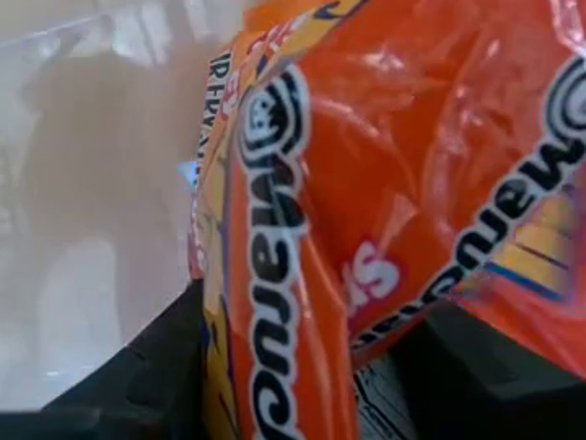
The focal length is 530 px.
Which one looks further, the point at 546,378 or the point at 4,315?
the point at 4,315

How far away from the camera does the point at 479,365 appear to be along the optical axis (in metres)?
0.072

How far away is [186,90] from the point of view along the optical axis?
6.21 inches

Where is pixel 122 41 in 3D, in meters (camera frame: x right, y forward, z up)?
(-0.050, 0.149, 0.052)

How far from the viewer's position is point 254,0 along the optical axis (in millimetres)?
163

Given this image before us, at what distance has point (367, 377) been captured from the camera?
0.086 metres

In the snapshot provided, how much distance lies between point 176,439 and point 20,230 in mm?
112

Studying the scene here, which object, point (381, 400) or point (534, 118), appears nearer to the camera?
point (534, 118)

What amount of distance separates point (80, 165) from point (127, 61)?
34 millimetres

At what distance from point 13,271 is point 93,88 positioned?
0.058 m

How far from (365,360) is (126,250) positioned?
10.4cm

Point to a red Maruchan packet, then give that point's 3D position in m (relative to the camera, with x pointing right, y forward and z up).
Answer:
(441, 204), at (0.017, 0.062, 0.002)

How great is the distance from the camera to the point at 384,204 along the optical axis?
0.062 m

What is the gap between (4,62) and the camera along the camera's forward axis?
13.8 cm

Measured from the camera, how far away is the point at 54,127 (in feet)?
0.476

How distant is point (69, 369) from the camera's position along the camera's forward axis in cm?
15.7

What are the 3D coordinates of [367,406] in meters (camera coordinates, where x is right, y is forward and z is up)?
(0.011, 0.085, -0.029)

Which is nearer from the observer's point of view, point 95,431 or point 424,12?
point 95,431
